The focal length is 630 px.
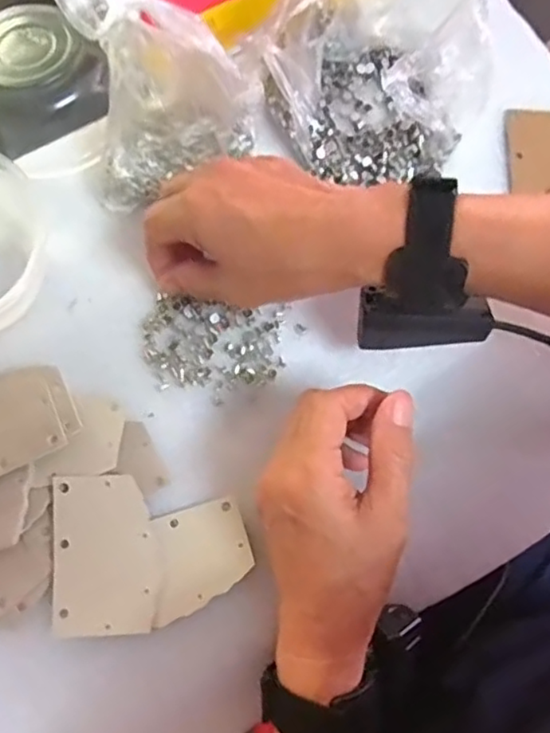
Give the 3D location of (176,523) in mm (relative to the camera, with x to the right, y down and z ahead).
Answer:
(-55, 87, 341)

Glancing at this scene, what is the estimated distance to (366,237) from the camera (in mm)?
301

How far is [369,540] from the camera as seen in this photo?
286 millimetres

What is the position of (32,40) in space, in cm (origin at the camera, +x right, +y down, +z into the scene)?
(-14.4, -19.0, 40.2)

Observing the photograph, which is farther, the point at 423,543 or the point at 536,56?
the point at 536,56

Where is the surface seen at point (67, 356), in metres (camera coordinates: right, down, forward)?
(-0.123, -0.004, 0.376)

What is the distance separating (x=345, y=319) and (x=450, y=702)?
0.238 m

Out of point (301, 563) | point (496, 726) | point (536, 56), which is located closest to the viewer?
point (301, 563)

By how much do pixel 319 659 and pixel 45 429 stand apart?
187 millimetres

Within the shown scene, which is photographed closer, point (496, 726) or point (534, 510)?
point (496, 726)

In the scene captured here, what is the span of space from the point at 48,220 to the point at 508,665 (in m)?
0.398

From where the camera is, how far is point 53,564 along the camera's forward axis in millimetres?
326

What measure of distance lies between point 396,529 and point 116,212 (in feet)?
0.856

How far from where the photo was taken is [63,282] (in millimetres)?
392

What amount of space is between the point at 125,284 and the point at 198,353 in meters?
0.064

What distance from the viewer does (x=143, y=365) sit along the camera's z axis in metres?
0.376

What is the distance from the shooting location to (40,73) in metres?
0.398

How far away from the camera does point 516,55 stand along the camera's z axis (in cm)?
45.8

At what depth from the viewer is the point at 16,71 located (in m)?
0.399

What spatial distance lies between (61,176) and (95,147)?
30 mm

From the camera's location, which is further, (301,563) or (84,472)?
(84,472)

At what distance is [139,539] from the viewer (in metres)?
0.335

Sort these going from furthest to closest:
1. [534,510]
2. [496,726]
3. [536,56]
[536,56] > [534,510] > [496,726]
